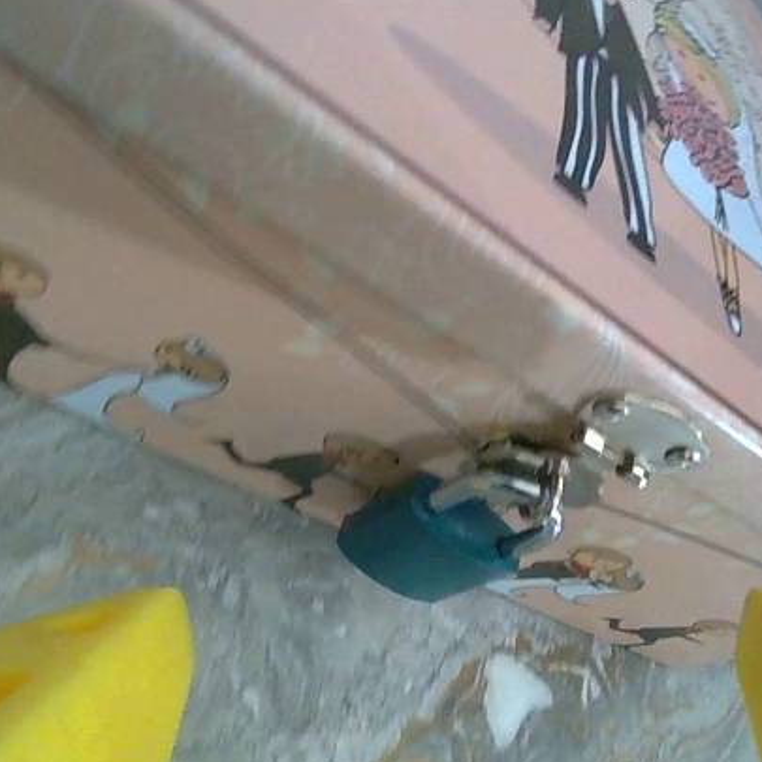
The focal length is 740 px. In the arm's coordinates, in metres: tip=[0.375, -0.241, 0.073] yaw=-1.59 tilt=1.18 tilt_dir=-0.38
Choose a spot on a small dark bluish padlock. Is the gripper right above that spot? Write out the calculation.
Small dark bluish padlock: at (433, 539)
Where the gripper would land: (252, 691)
Gap right in the image ≈ 0.012 m
Gap up in the image ≈ 0.020 m
Image right, in the arm's axes = (cos(yaw), sin(yaw)) = (cos(-1.59), sin(-1.59)) = (-0.019, -1.000)
Image up, in the arm's axes = (-sin(yaw), cos(yaw)) = (1.000, -0.019)
Move = gap right * image right + gap up * image up = 0.012 * (-0.019, -1.000) + 0.020 * (1.000, -0.019) = (0.020, -0.012) m
New position = tip + move = (0.375, -0.241) + (0.020, -0.012) = (0.395, -0.253) m
Length of the move = sqrt(0.020^2 + (-0.012)^2) = 0.023 m
Lined up (within 0.02 m)? 0.023 >= 0.02, so no
